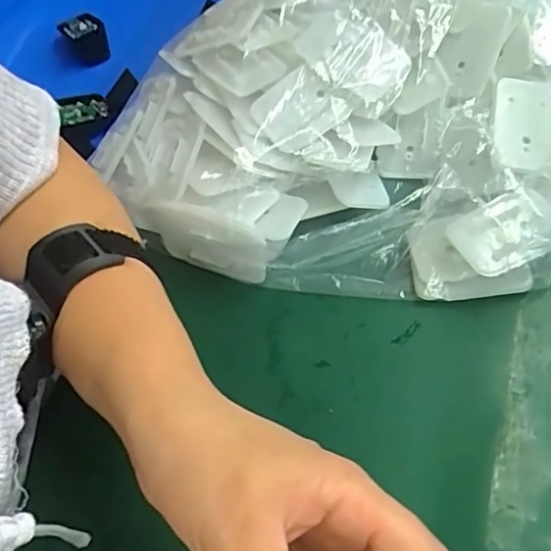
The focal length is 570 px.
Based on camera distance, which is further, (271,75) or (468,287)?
(271,75)

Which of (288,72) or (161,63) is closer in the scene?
(288,72)

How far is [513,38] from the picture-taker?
1.209 feet

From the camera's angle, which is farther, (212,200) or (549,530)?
(212,200)

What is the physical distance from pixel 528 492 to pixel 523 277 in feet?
0.377

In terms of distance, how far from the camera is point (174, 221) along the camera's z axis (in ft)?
1.146

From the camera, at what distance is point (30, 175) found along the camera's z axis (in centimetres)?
28.4

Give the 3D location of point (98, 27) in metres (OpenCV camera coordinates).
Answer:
(-0.192, -0.270, 0.632)

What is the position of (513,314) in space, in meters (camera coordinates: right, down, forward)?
(0.139, 0.023, 0.324)

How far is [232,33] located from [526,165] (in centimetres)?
20.8

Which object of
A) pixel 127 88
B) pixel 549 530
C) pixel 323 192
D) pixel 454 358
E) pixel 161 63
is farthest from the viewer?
pixel 127 88

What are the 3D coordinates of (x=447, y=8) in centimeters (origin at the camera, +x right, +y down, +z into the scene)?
(10.8, -16.8, 35.2)

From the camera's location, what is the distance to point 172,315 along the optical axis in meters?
0.256

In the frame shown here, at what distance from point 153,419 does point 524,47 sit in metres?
0.330

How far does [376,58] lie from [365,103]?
0.030 meters

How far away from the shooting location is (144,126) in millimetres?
394

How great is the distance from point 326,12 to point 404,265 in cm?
17.6

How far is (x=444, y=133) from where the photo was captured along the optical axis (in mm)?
340

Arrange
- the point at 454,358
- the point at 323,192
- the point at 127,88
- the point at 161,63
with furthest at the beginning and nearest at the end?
1. the point at 127,88
2. the point at 161,63
3. the point at 323,192
4. the point at 454,358

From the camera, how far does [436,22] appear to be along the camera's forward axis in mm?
355

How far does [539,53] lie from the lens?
36.0cm

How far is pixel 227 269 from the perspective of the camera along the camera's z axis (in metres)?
0.350

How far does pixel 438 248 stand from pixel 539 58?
14.6 centimetres
